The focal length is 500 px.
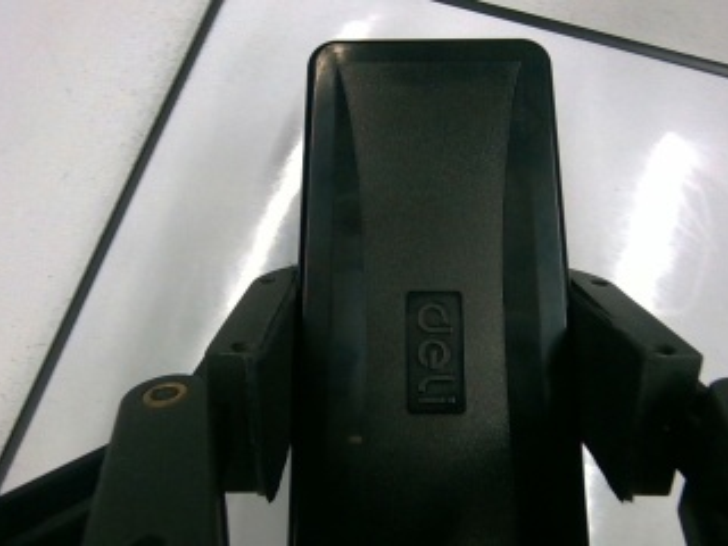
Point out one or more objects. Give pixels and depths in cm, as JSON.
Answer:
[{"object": "black eraser", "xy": [431, 285], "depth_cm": 8.1}]

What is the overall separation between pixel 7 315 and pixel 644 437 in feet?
0.477

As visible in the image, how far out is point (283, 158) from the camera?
12.9 centimetres

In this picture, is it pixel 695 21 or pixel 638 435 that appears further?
pixel 695 21

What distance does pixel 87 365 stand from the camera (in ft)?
0.403

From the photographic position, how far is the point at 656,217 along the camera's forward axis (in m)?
0.118

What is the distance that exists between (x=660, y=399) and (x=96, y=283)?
0.125 m

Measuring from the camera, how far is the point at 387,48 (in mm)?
89

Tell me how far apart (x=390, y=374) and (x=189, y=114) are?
0.315ft

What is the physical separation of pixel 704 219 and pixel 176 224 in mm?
132

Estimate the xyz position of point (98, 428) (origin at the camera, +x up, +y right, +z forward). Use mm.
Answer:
(-37, -63, 119)

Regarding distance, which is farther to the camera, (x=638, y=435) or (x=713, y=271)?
(x=713, y=271)

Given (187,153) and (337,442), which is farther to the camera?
(187,153)

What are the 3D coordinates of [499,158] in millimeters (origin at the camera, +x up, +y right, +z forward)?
(20, 23, 84)

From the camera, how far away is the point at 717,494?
0.055m

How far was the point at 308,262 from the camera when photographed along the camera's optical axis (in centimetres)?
8.3

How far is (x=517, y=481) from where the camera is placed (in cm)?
7.3

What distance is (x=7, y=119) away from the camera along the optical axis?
142 mm
